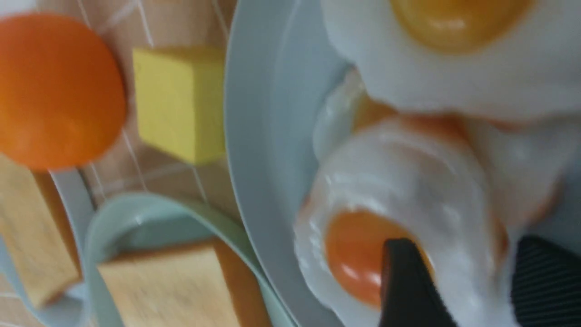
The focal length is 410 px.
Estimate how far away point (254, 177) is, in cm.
16.0
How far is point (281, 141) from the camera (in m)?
0.16
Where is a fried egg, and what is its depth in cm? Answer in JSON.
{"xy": [398, 189], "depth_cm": 11.1}
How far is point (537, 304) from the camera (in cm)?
10.4
